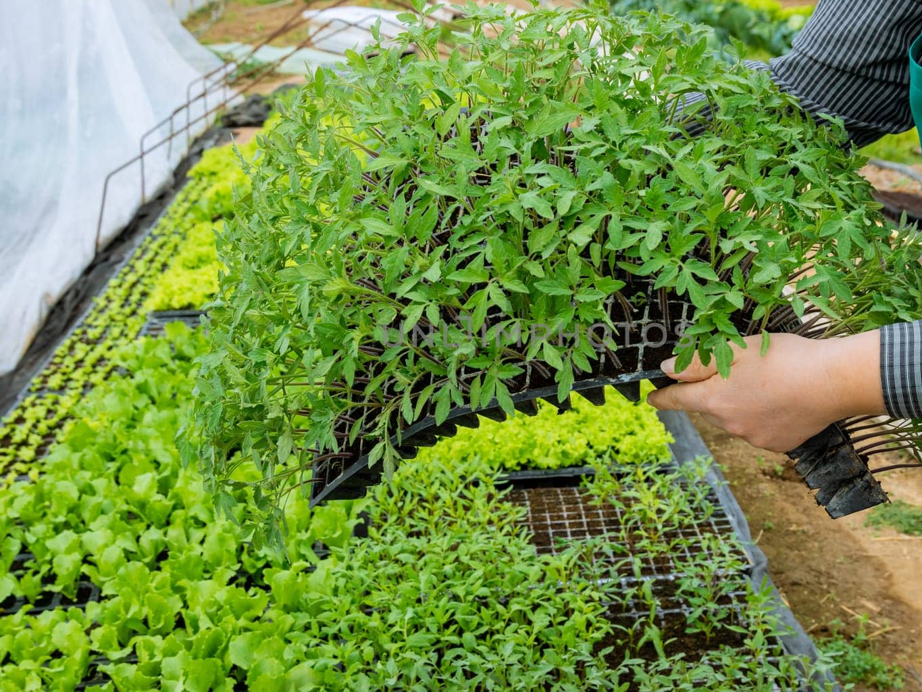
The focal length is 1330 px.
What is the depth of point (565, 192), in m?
1.089
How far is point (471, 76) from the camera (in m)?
1.171
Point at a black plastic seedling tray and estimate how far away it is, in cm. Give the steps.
Pixel: (621, 375)
Edge pixels: (340, 427), (837, 427)
Span in the image = 837 - 340 = 497 px
True span ≈ 43.5 cm
Depth = focal length · true span / span in the image = 1330 · 43.5 / 497 = 116.4 cm
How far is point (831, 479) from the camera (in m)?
1.163
